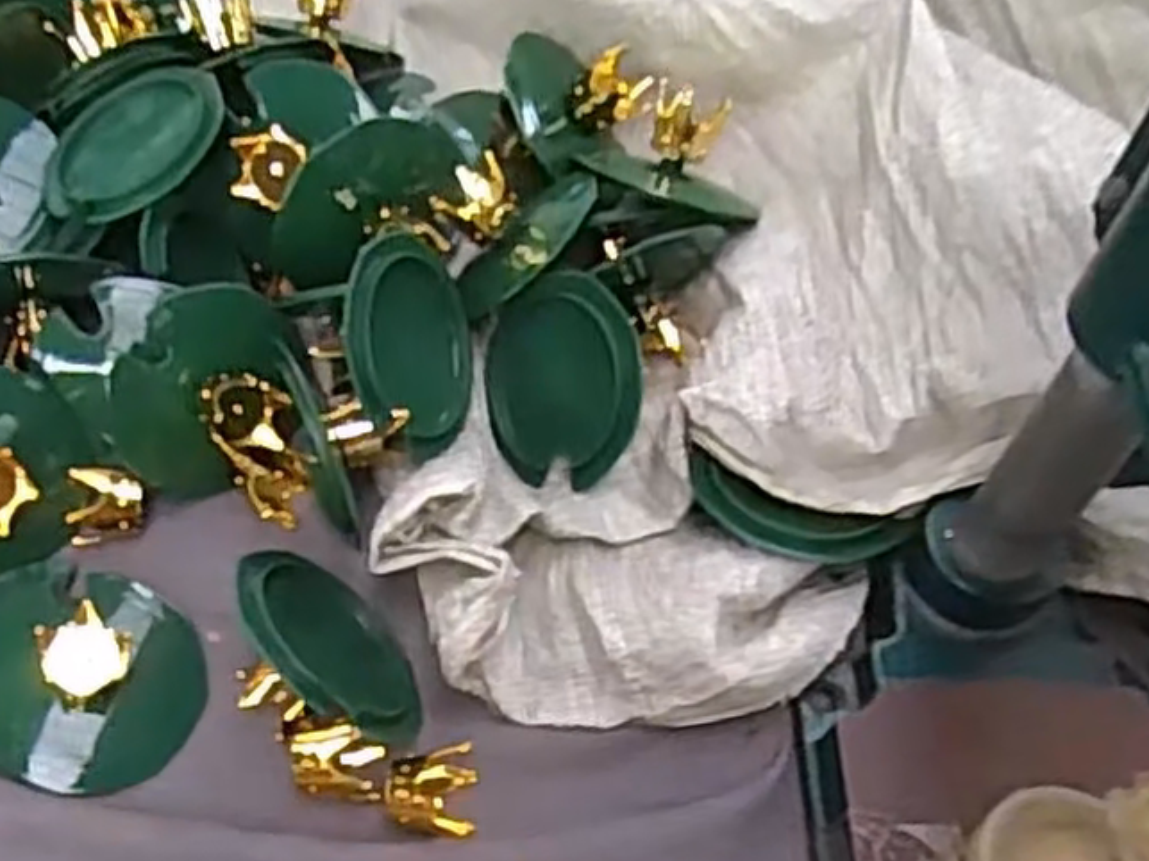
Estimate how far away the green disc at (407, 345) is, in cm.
41.8
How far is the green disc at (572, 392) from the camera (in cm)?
43.7
